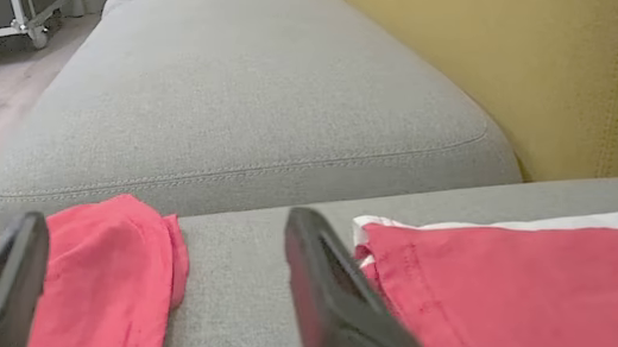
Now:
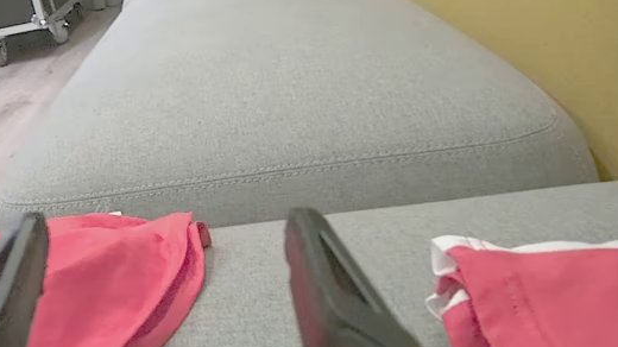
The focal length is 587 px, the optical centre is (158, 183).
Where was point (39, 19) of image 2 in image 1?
[19, 24]
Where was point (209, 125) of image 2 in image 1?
[180, 128]
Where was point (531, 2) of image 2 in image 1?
[472, 27]
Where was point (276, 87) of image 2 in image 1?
[242, 96]
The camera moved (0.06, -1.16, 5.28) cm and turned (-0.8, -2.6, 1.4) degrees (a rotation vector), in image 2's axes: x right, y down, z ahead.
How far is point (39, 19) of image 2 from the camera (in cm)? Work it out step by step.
In image 1: (19, 24)
Lens distortion: small
Corrected for the turn = (19, 24) rotated by (0.8, 2.6, -1.4) degrees = (42, 20)
Disparity in x = 42 - 39 = 3 px, too small to triangulate
Depth: about 249.2 cm
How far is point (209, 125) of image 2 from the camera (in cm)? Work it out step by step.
In image 1: (180, 128)
Lens distortion: small
Corrected for the turn = (180, 128) rotated by (0.8, 2.6, -1.4) degrees = (205, 119)
Disparity in y = 119 - 125 = -6 px, too small to triangulate
Depth: about 55.5 cm
